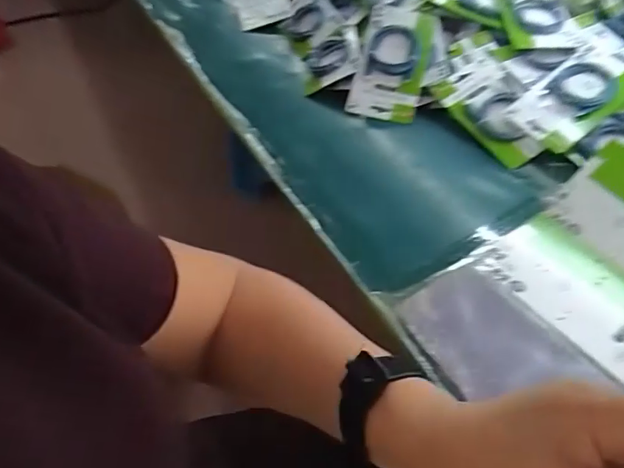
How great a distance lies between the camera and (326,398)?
1.114 feet

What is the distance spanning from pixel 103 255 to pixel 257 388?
0.455 feet

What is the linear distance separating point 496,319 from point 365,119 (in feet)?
1.208

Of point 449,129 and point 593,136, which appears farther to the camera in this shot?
point 449,129

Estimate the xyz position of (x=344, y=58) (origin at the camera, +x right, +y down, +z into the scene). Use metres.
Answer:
(0.052, -0.279, 0.754)

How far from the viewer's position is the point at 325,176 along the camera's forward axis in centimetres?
63.5

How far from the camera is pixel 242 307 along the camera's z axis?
1.180 feet

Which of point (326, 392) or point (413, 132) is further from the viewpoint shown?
point (413, 132)

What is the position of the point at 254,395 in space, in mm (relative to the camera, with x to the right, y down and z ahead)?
(-39, 112, 356)

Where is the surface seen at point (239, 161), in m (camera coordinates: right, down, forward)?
(-0.325, -0.332, 2.246)

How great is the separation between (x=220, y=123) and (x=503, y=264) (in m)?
1.766

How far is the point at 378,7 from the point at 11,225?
679 millimetres

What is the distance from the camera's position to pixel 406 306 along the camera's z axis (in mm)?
485

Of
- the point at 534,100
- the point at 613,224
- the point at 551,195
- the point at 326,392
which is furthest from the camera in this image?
the point at 534,100

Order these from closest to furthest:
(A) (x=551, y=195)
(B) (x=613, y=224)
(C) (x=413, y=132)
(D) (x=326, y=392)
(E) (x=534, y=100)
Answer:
(D) (x=326, y=392), (B) (x=613, y=224), (A) (x=551, y=195), (E) (x=534, y=100), (C) (x=413, y=132)

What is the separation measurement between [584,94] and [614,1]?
497 mm

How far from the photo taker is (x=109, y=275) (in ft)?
0.996

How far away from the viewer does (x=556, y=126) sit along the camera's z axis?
1.985 ft

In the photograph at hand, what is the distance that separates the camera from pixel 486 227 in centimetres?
54.9

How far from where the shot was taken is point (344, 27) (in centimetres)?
82.0

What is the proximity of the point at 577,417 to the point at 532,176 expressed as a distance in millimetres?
466

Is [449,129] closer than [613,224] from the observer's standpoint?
No

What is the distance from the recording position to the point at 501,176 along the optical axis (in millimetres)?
609
